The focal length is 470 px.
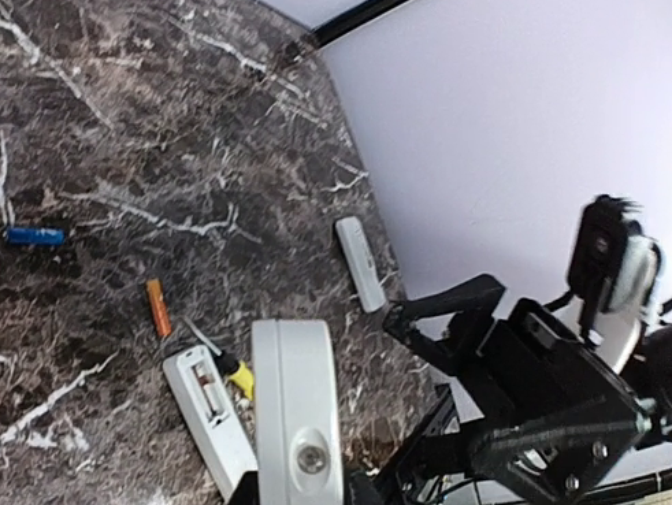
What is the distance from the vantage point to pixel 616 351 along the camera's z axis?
21.6 cm

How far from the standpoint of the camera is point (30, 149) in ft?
0.913

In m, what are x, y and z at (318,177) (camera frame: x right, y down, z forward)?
(-0.024, -0.104, 0.645)

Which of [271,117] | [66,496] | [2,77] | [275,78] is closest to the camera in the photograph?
[66,496]

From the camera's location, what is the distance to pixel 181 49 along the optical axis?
0.464 m

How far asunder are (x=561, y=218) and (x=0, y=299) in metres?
0.776

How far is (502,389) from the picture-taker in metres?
0.252

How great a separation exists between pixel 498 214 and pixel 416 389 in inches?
12.89

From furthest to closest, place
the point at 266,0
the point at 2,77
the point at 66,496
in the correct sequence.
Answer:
1. the point at 266,0
2. the point at 2,77
3. the point at 66,496

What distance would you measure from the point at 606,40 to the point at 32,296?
870 millimetres

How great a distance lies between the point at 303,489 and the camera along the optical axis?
0.078 metres

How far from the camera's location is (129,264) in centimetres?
33.3

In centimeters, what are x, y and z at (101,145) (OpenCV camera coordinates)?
(-18.8, -8.6, 33.9)

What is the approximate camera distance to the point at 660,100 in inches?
24.82

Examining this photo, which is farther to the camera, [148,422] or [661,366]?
[148,422]

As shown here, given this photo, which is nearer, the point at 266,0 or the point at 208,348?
the point at 208,348

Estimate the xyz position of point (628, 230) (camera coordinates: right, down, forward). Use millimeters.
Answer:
(135, -9, 188)

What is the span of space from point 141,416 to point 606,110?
0.788 meters

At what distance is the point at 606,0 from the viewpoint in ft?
2.125

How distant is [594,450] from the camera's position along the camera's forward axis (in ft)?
0.571

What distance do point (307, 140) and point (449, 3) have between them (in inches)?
16.77

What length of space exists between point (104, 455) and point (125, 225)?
17.5 cm

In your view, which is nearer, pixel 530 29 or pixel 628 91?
pixel 628 91
